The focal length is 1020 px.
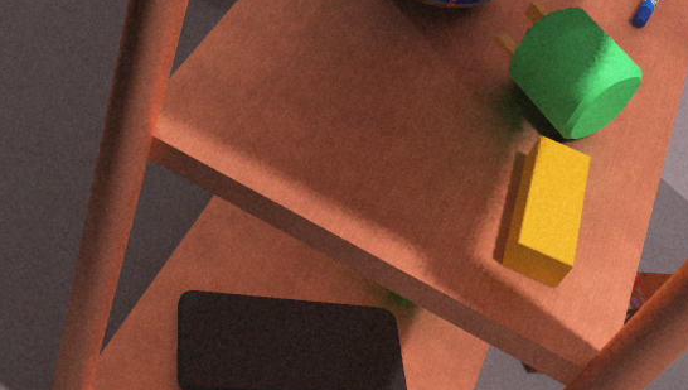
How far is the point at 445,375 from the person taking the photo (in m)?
0.678

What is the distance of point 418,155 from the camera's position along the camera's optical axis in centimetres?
45.2

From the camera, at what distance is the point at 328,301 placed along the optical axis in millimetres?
686

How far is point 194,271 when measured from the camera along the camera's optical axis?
0.667 meters

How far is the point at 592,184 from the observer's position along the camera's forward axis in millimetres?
476

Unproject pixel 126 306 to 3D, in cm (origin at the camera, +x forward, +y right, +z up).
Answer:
(65.1, -14.0, -7.1)

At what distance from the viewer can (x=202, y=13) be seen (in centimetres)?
85.0

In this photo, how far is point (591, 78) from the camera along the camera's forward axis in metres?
0.460

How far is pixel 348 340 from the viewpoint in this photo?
661mm

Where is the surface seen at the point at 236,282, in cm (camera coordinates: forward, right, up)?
(67.2, -7.1, -5.7)

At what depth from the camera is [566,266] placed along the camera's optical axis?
0.417 m
